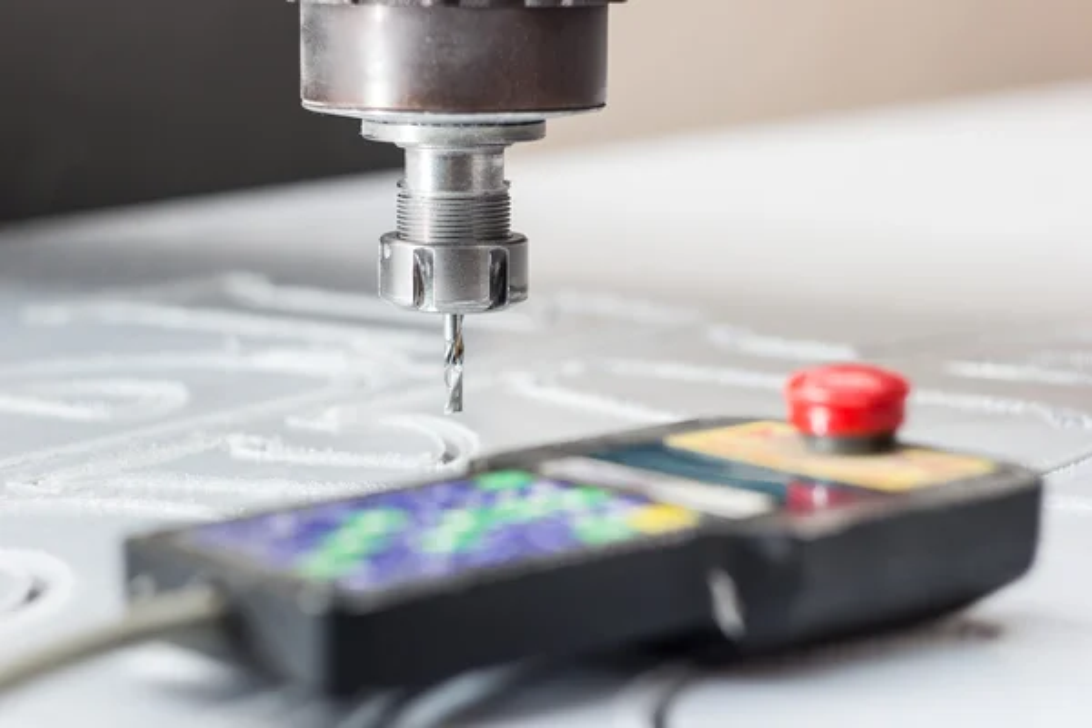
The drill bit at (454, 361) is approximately 4 mm in width.
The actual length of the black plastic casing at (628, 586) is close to 175 mm.
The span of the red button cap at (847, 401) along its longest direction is 24 mm.
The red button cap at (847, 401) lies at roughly 582 mm from the camera.
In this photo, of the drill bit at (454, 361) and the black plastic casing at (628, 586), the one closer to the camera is the black plastic casing.
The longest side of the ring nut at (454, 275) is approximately 36 mm.
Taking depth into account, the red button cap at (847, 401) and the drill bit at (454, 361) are 159 mm apart.
